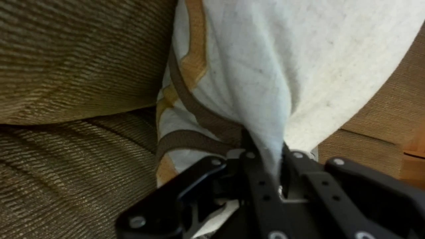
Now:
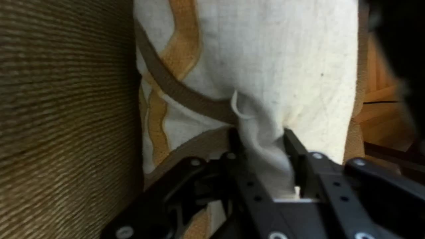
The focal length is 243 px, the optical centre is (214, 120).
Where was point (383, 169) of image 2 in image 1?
on the gripper
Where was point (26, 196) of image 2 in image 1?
out of view
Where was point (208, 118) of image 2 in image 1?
moved
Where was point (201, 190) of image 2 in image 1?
on the gripper
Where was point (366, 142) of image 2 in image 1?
hidden
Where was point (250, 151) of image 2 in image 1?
moved
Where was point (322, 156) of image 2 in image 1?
on the gripper
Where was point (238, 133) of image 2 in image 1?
moved
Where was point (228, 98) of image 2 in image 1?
moved
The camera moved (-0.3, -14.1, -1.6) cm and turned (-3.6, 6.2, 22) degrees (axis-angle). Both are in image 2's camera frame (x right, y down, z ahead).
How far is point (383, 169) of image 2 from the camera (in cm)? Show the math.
In image 1: it moves with the camera, so can't triangulate
Depth: about 11.5 cm
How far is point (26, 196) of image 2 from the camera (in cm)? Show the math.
In image 1: out of view, so can't triangulate
Depth: about 12.0 cm
